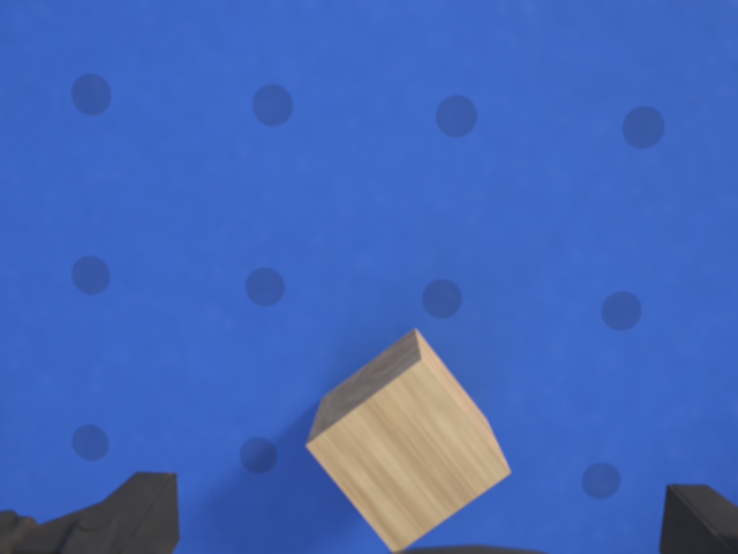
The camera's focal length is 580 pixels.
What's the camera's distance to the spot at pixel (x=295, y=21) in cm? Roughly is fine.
~16 centimetres

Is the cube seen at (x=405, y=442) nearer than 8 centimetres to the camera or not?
no

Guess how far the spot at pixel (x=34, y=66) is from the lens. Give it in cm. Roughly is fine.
~16 centimetres

